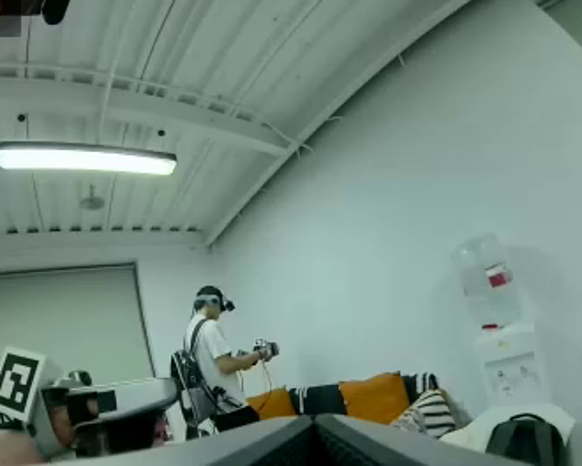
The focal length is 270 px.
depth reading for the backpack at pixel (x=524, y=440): 58 centimetres
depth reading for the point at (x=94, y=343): 247 centimetres
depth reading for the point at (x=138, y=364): 264 centimetres
